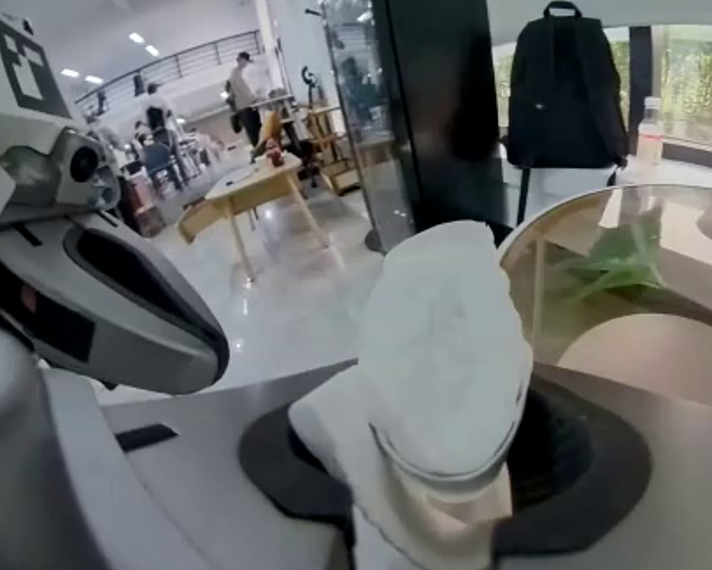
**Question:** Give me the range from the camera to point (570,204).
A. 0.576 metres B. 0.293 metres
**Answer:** B. 0.293 metres

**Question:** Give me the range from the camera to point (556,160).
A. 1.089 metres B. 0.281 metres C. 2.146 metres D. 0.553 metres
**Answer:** D. 0.553 metres

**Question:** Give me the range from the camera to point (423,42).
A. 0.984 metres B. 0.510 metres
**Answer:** B. 0.510 metres

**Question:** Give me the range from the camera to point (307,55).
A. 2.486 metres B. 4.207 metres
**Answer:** A. 2.486 metres

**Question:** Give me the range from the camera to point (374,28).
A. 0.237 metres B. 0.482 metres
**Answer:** B. 0.482 metres

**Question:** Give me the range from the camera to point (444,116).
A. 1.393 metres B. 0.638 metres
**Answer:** B. 0.638 metres

